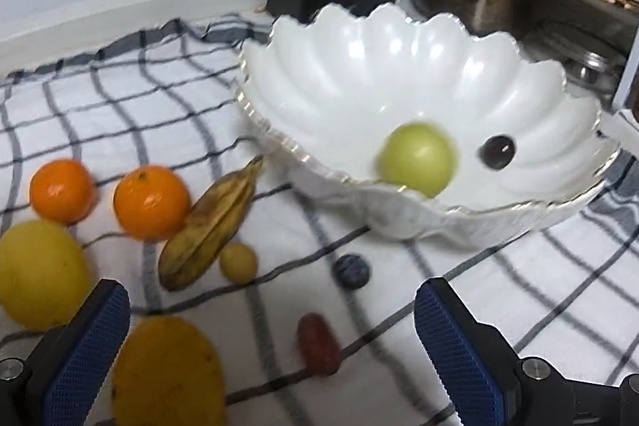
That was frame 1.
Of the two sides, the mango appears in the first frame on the left.
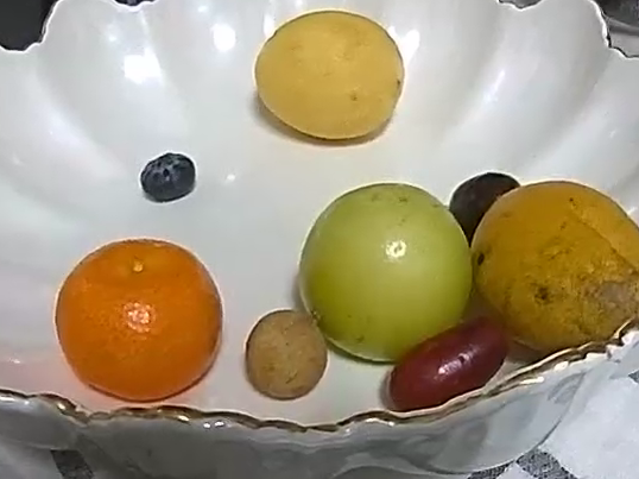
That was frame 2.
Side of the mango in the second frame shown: right.
